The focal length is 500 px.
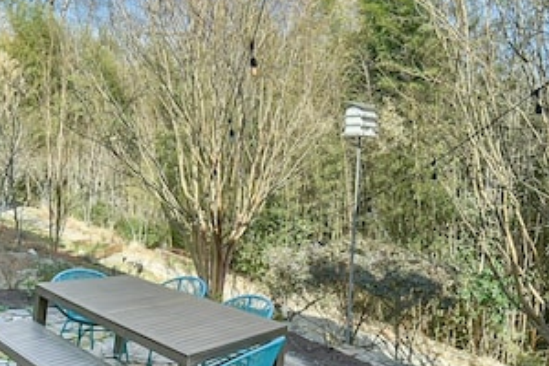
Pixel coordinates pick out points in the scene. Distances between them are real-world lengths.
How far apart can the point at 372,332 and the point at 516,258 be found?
2.44 metres

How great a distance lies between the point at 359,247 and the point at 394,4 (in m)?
3.11

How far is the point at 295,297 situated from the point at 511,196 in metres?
2.96

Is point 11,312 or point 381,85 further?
point 381,85

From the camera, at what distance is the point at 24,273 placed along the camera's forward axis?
5.36m

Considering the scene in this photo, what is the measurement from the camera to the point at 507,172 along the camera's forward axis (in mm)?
3033

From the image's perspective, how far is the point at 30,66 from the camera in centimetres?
796

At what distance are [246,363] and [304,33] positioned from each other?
3.39 m

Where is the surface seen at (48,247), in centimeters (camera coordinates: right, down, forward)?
(-343, 96, 733)

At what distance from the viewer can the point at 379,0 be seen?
253 inches

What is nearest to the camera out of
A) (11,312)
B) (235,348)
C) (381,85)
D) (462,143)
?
(235,348)

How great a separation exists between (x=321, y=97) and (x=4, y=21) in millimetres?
6854

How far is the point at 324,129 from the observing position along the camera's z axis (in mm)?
5150

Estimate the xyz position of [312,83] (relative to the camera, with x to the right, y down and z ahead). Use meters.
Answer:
(0.35, -1.00, 4.89)

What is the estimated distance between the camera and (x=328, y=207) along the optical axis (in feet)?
20.8

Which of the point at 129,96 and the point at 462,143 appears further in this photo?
the point at 129,96

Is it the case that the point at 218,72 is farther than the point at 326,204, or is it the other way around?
the point at 326,204

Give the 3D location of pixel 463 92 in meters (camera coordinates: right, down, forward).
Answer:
(1.20, -0.59, 3.23)

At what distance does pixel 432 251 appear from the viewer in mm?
5587

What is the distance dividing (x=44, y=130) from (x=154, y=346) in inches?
237

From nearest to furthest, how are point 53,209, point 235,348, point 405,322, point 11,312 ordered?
point 235,348 → point 11,312 → point 405,322 → point 53,209

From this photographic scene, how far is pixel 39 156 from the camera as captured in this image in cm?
769

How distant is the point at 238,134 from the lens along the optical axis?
461 centimetres
